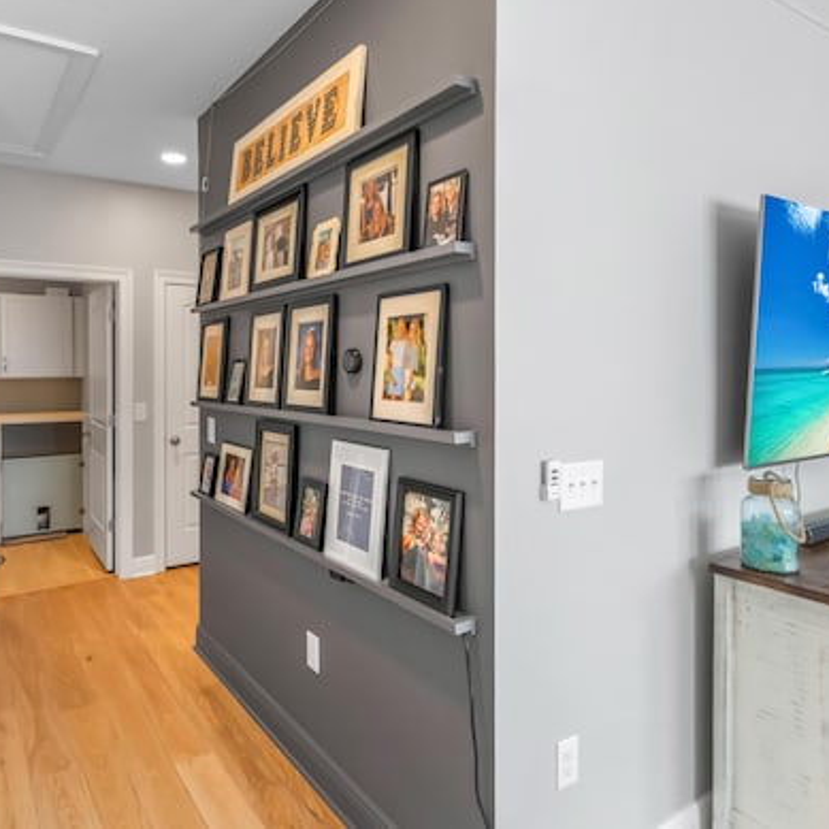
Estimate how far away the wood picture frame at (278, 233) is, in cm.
233.0
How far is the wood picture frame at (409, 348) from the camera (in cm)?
167.6
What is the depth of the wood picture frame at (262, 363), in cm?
240.9
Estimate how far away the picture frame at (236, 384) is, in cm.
261.1
